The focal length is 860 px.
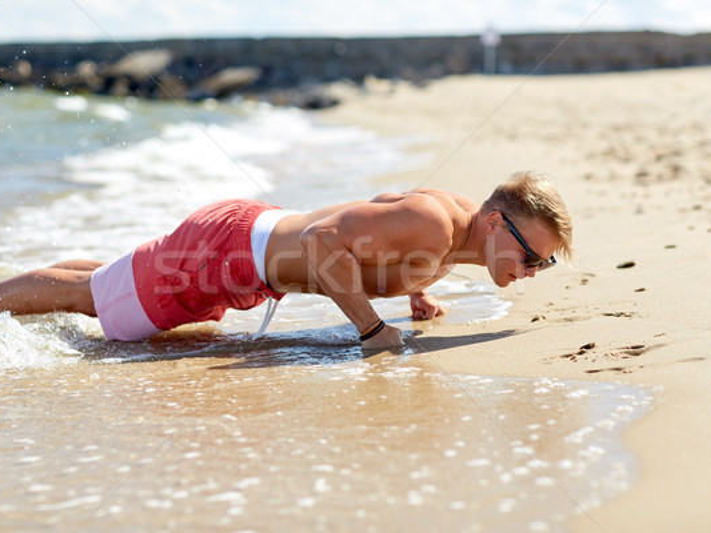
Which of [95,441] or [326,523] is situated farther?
[95,441]

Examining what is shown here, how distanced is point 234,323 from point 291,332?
0.43 metres

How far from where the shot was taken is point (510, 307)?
3.81 m

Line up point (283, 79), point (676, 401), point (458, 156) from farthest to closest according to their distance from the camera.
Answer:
point (283, 79) → point (458, 156) → point (676, 401)

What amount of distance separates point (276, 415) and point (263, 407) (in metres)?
0.10

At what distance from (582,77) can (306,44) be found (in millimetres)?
11657

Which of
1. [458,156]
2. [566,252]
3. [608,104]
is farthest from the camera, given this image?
[608,104]

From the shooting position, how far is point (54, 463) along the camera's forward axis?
2167mm

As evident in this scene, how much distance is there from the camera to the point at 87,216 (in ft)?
22.2

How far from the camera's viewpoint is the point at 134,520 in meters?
1.82

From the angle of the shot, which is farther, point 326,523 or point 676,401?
point 676,401

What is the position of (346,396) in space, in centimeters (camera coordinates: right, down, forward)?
(-3, 40, 263)

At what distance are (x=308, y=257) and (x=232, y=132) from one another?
13.1 metres

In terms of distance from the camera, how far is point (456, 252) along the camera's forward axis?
10.9 ft

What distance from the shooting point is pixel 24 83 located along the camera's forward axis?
113 ft

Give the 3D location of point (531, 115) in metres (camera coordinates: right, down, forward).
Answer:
(3.00, -2.58, 14.68)

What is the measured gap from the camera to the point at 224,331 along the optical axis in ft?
12.7

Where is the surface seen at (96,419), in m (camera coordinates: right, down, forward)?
(-0.76, 0.45, 2.52)

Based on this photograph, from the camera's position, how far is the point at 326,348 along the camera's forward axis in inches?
133

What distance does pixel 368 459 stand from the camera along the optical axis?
2093 millimetres

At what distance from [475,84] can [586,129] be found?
1399cm

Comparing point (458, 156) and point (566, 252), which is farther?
point (458, 156)

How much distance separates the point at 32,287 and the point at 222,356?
0.98 metres
